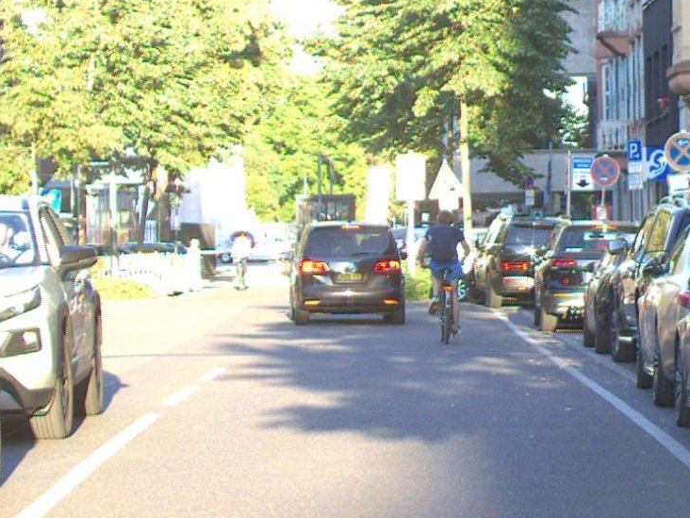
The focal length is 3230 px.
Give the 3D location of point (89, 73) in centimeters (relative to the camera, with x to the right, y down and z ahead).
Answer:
(-567, -408, 7189)

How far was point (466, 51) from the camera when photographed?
238ft

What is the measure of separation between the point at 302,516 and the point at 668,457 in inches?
182

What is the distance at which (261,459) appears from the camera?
19887 mm

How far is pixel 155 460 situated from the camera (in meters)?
19.7

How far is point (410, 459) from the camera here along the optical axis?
785 inches

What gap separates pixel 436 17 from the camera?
72771mm

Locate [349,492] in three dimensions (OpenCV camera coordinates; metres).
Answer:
(0.03, 1.27, 17.72)

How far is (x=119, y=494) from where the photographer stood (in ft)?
57.7

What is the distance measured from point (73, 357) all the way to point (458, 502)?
443 centimetres

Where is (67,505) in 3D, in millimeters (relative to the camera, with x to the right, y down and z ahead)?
(-1449, 1279, 16984)

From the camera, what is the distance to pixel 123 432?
2266 centimetres

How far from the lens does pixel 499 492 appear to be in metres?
17.9

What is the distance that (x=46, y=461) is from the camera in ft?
65.0
